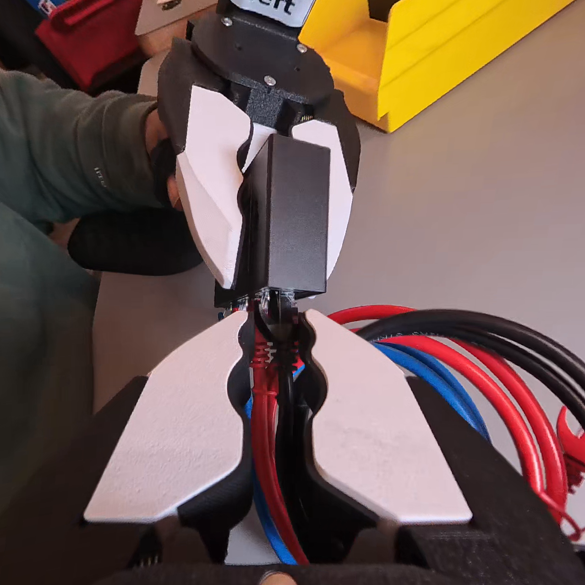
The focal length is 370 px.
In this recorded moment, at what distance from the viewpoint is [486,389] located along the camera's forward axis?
0.419 ft

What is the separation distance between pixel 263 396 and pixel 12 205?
350 mm

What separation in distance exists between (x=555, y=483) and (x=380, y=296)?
0.17 metres

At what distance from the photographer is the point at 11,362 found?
243 mm

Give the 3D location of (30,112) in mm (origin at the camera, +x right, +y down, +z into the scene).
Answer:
(-229, -151, 336)

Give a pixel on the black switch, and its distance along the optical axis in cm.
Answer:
(291, 218), 13.4 cm

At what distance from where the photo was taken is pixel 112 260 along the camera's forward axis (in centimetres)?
35.5

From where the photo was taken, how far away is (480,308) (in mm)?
249

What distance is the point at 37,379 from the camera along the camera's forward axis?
0.26m

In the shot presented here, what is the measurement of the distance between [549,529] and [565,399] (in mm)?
73

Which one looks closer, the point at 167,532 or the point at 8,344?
the point at 167,532

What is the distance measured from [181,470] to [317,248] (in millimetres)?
91

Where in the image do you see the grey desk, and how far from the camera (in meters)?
(505,208), 0.291 meters

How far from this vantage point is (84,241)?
0.37 m

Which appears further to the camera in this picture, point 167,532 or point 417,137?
point 417,137

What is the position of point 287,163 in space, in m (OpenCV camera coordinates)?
(-0.002, -0.044, 0.138)

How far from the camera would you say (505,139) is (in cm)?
33.2

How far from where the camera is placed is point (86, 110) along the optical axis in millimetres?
332
